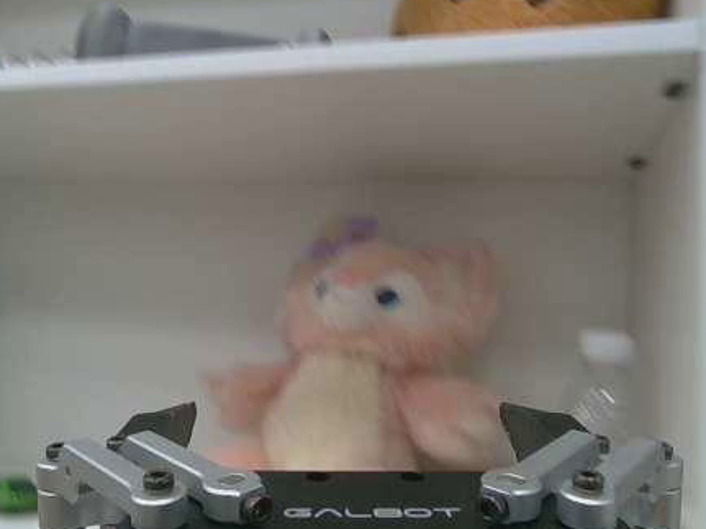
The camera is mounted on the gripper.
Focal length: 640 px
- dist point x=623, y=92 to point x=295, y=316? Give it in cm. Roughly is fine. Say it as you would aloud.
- Twenty-nine centimetres.
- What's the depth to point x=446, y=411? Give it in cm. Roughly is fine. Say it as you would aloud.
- Forty-six centimetres.
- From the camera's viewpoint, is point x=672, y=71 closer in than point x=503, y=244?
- Yes.
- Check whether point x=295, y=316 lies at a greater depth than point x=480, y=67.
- Yes.
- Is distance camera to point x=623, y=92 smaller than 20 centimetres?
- No.
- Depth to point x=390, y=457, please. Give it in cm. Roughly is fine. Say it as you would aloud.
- Forty-seven centimetres.
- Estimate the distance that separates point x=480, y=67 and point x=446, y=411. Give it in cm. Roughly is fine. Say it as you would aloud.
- Twenty-three centimetres.
